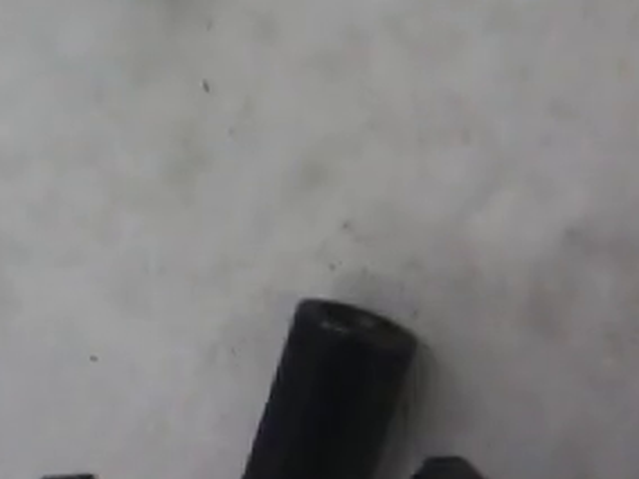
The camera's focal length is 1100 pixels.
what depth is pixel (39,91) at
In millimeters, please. Close to 173 millimeters.
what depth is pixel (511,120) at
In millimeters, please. Close to 157 millimeters.
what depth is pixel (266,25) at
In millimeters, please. Close to 164 millimeters.
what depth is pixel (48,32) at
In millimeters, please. Close to 172 millimeters.
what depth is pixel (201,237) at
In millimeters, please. Close to 168 millimeters.
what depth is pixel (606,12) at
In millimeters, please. Close to 154 millimeters.
